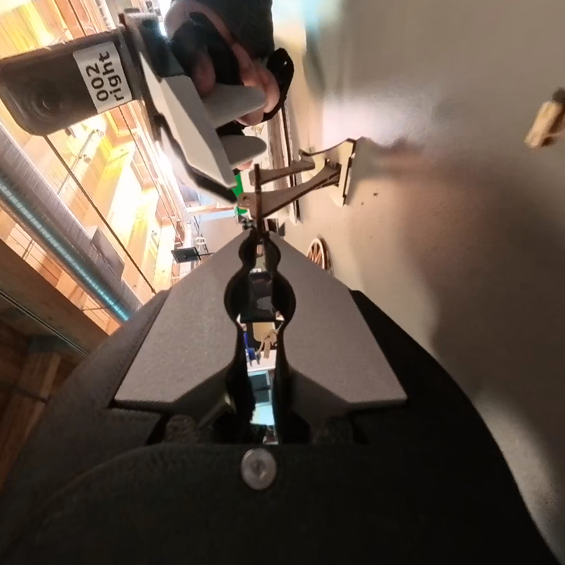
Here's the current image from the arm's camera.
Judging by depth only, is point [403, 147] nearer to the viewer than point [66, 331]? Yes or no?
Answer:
Yes.
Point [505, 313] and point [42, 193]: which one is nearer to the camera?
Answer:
Point [505, 313] is nearer.
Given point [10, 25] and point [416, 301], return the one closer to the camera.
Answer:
The closer one is point [416, 301].
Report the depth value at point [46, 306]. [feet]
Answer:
It's roughly 9.0 ft from the lens.
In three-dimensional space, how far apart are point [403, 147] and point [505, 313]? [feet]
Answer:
About 0.2 ft.
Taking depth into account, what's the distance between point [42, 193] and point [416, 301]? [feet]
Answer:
I get 10.6 ft.
